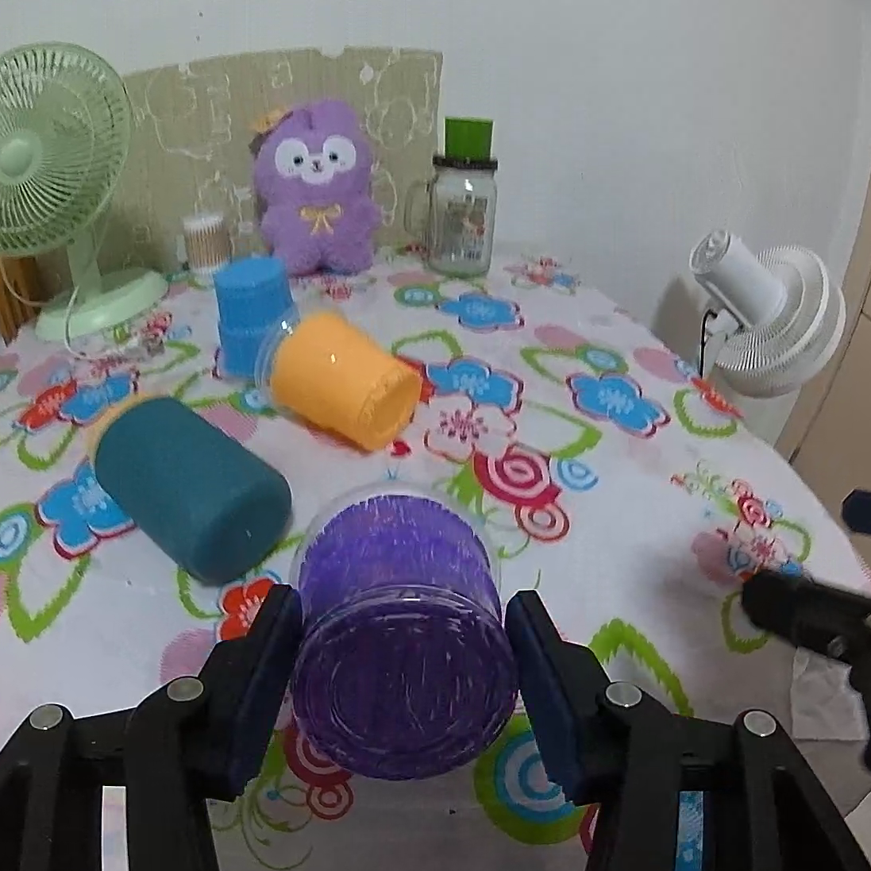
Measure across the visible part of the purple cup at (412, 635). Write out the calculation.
Physical span ≈ 4.3 cm
Endpoints: (305, 635), (505, 635)
Apparent span = 505 - 305 = 200 px
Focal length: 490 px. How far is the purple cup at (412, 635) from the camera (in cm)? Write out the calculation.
Distance = focal length · physical span / apparent span = 490 · 4.3 / 200 = 10.5 cm
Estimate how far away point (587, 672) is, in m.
0.08
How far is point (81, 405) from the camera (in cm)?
33.2
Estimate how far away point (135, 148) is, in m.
0.45
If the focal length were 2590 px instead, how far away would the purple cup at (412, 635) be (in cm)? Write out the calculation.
Distance = focal length · physical span / apparent span = 2590 · 4.3 / 200 = 55.7 cm
